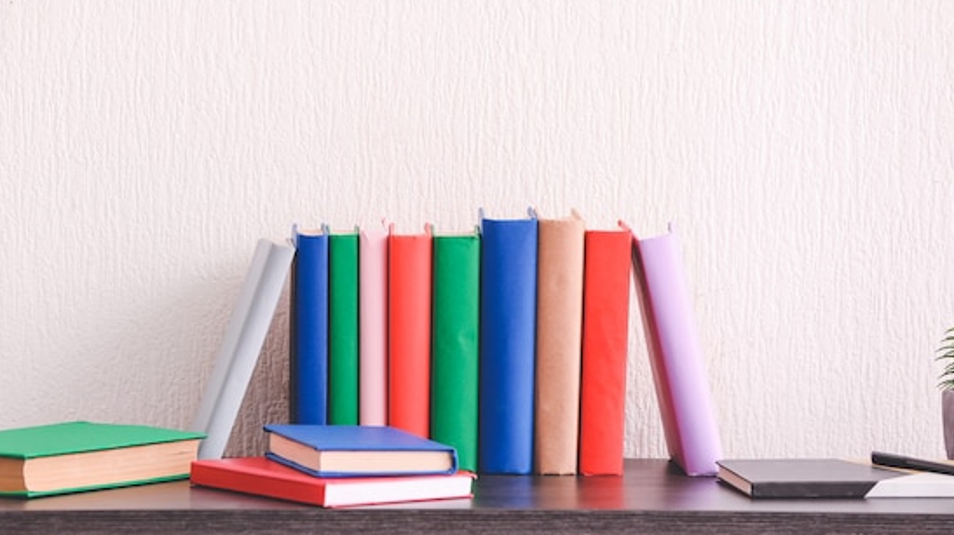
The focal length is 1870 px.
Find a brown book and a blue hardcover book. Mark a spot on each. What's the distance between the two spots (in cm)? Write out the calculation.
Brown book: at (557, 342), depth ≈ 159.8 cm
Blue hardcover book: at (506, 345), depth ≈ 159.4 cm
Offset across the image ≈ 4.4 cm
Depth offset = 159.8 - 159.4 = 0.4 cm
Straight-line distance = √(offset across the image² + depth offset²) = √(4.4² + 0.4²) = 4.4 cm
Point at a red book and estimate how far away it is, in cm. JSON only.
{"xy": [325, 488], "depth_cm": 143.6}
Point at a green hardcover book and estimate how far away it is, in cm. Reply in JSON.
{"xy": [456, 345], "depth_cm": 159.7}
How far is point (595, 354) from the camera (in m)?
1.605
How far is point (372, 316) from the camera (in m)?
1.611
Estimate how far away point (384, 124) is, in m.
1.768
